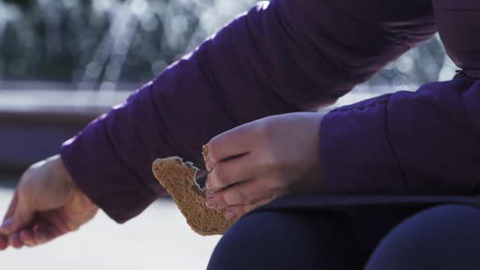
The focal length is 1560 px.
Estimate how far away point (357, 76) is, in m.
1.876
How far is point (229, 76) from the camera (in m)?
1.905
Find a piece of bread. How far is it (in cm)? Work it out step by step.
Pixel: (189, 196)
Endpoints: (161, 159), (219, 234)
Apparent span = √((219 − 161)² + (234 − 159)²) = 95 px
Physical span ≈ 10.0 cm
Depth = focal length × physical span / apparent span = 1560 × 10.0 / 95 = 164.2 cm
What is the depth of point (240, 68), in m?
1.904
